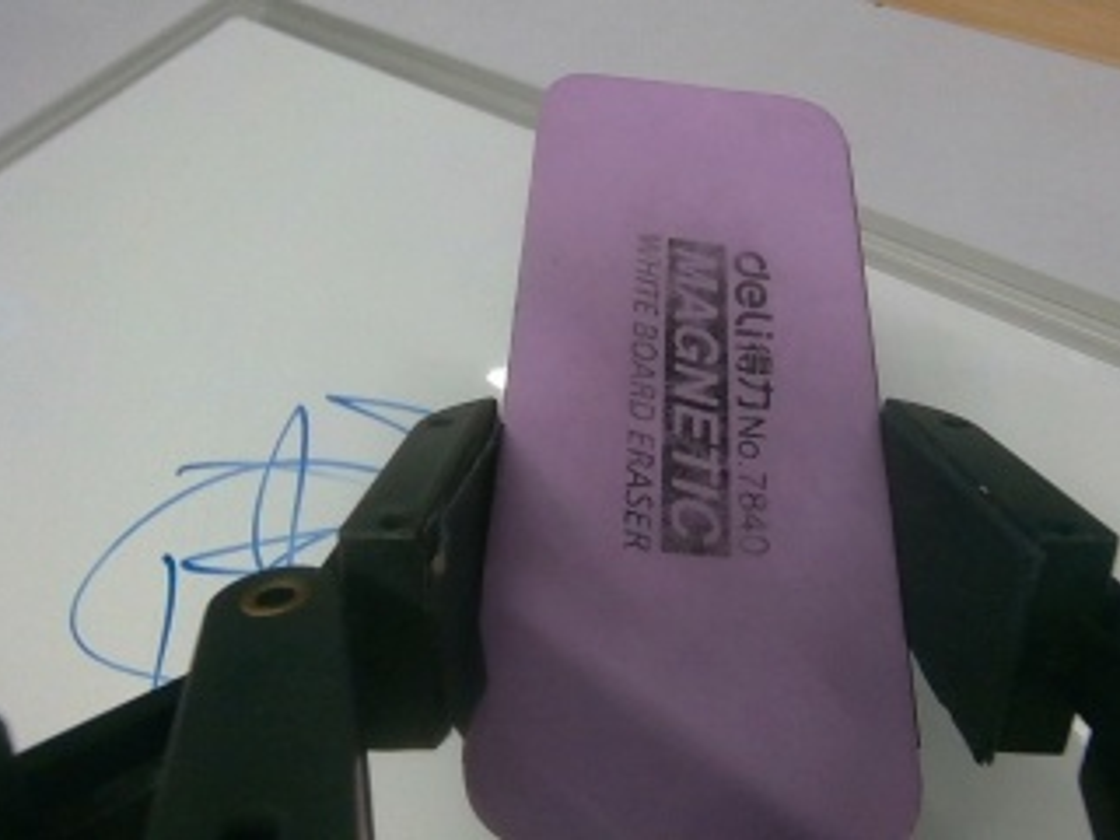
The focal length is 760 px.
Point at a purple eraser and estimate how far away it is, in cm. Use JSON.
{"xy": [698, 712], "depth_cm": 7.6}
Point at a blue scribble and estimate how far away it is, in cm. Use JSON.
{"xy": [288, 470], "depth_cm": 18.6}
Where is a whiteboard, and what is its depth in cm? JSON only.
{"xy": [201, 299], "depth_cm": 22.3}
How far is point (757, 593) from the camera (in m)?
0.080
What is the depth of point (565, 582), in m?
0.080
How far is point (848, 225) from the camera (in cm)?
9.5
